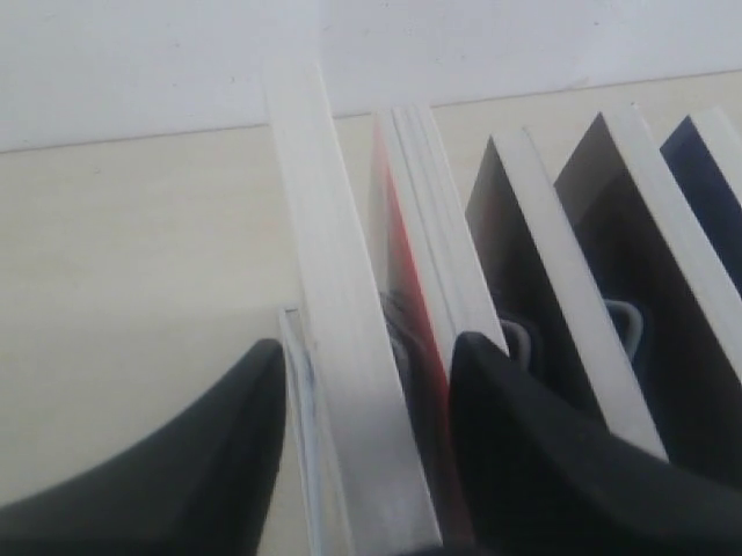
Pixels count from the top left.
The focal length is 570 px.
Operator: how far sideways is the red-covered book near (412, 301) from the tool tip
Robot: 0.4 in right
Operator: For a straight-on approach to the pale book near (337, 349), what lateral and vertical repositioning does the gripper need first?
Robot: 0.3 in left, 0.2 in up
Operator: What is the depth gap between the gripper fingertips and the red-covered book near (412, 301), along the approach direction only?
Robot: 1.4 in
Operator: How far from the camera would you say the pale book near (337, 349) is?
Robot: 5.2 in
